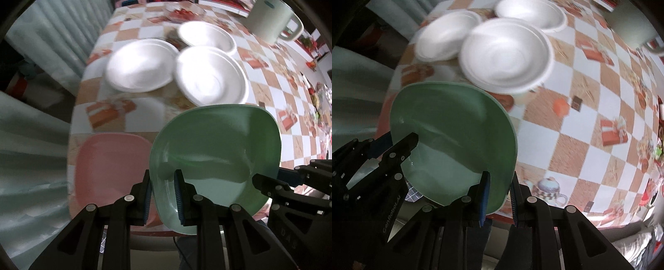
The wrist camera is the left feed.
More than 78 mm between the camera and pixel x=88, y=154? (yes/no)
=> yes
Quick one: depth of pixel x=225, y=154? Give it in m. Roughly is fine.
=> 0.13
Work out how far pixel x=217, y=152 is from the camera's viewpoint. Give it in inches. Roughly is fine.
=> 5
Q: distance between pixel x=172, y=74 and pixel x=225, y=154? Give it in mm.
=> 135
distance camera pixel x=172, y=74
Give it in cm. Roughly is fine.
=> 18
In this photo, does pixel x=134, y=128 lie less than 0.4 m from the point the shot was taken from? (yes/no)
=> yes
